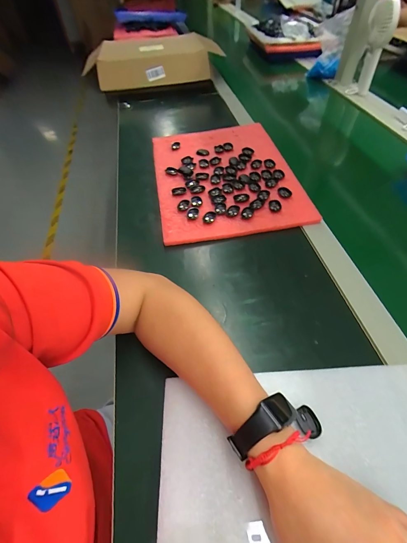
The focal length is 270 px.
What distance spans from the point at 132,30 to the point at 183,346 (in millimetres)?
1611

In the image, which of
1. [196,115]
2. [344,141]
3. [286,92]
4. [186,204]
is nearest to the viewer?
[186,204]

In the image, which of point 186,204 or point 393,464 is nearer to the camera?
point 393,464

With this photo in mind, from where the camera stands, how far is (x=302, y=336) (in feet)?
1.07

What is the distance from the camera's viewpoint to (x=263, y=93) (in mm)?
1171

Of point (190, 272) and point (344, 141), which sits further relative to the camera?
point (344, 141)

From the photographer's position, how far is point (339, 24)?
0.79 metres

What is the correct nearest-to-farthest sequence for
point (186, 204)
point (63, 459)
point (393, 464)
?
point (63, 459), point (393, 464), point (186, 204)

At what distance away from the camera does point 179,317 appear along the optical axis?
279 mm

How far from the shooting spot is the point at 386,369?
0.29 meters

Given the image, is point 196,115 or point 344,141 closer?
point 196,115

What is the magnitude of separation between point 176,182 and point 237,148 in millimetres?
165

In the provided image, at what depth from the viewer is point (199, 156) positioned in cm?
58.2

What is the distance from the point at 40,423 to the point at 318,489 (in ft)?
0.68

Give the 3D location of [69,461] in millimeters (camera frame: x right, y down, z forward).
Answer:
(-107, 151, 217)

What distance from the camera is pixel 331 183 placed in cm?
103.5

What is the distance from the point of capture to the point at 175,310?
283 millimetres

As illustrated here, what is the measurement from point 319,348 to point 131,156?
0.64 metres

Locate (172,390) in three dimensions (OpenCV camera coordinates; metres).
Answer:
(-0.033, 0.127, 0.292)

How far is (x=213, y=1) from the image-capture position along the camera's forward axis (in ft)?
6.00

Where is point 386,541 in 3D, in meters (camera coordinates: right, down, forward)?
(0.110, 0.163, 0.165)

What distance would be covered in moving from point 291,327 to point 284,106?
3.437 feet

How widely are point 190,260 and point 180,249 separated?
0.03 metres
